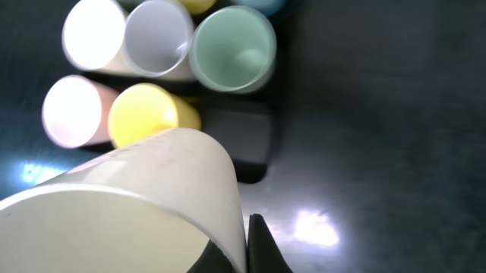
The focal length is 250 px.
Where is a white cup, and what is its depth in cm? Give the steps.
Pixel: (78, 101)
Edges: (71, 148), (85, 78)
Size in the image = √((85 - 71)² + (148 - 78)²) = 71 px
Physical size ≈ 7.9 cm
Distance from the camera = focal length × physical size / size in the image = 250 × 7.9 / 71 = 27.8 cm
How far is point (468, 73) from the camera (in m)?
0.260
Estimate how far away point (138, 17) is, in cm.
25.8
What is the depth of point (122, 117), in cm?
25.7
